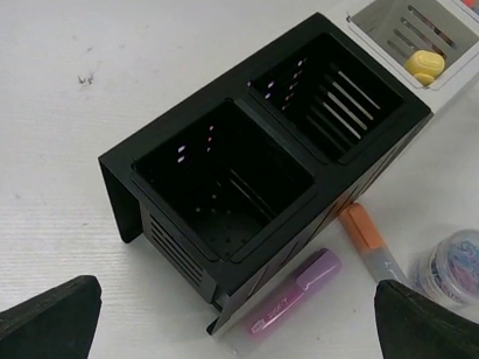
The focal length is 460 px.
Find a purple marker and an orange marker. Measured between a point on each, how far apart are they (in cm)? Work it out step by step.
Purple marker: pixel (309, 279), depth ≈ 36.4 cm
Orange marker: pixel (356, 220), depth ≈ 38.9 cm
Difference in the image plane ≈ 6.4 cm
Depth difference = 38.9 − 36.4 = 2.5 cm
Distance = √(difference in the image plane² + depth difference²) = √(6.4² + 2.5²) = 6.9 cm
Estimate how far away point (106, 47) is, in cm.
43.3
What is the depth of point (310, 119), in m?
0.38
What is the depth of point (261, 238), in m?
0.25
